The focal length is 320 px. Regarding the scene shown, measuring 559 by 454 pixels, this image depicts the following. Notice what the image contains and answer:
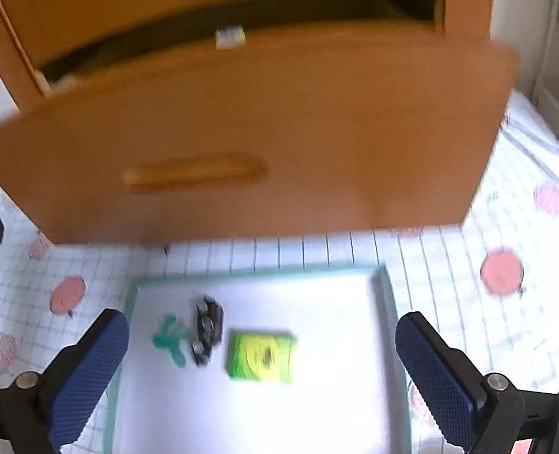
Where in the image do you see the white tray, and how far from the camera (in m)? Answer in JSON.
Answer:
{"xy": [390, 320], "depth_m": 0.310}

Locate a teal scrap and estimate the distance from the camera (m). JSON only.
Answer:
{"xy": [170, 339], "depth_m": 0.323}

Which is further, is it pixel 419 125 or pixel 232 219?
pixel 232 219

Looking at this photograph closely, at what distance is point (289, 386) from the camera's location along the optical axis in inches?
11.14

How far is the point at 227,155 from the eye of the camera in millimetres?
191

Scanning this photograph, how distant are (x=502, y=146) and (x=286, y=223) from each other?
44.7 cm

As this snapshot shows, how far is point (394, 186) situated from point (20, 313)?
0.518 metres

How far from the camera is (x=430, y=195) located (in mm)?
212

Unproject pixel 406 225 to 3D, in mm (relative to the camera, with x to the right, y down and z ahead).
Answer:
(98, -1, 238)

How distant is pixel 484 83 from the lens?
13.9cm

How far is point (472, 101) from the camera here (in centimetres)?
14.9

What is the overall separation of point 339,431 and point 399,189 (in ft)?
0.708

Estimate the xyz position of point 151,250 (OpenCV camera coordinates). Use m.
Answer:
(-0.167, 0.031, 0.405)

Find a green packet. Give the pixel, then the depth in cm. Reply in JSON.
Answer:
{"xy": [262, 357], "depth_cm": 29.5}

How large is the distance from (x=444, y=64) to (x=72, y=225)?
0.310 m

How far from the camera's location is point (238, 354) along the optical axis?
0.299 metres

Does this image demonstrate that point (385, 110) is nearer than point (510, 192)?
Yes

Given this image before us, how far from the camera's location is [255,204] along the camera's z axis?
22.6 cm

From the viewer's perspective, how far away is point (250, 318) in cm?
33.3

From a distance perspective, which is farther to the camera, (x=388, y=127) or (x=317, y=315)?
(x=317, y=315)
